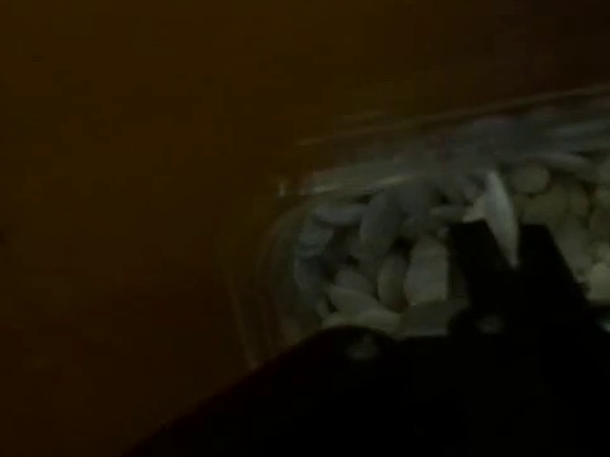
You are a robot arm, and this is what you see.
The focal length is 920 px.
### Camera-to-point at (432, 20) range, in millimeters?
That's 261 millimeters.

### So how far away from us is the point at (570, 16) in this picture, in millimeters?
The point at (570, 16) sits about 258 millimeters away.

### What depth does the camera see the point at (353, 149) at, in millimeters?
Its depth is about 281 millimeters.

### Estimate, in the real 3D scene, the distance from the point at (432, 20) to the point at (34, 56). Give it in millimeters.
About 119 millimeters, straight-line.

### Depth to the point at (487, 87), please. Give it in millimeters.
The point at (487, 87) sits about 270 millimeters away.

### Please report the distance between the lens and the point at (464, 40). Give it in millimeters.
The point at (464, 40) sits about 264 millimeters away.

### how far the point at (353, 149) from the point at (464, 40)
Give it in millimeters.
roughly 47 millimeters

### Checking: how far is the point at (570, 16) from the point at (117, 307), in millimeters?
Looks like 175 millimeters.

